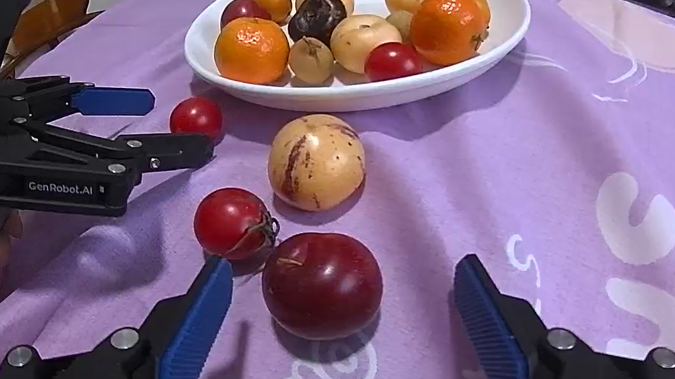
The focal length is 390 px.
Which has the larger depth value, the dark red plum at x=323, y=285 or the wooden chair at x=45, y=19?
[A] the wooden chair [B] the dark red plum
[A]

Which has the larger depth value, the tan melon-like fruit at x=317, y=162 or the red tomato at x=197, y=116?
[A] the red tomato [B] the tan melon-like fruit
[A]

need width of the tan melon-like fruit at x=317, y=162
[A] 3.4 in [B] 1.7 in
[B]

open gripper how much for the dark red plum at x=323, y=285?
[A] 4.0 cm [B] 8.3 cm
[A]

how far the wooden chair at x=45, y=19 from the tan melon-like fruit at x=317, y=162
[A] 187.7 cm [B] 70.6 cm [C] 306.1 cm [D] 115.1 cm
[D]

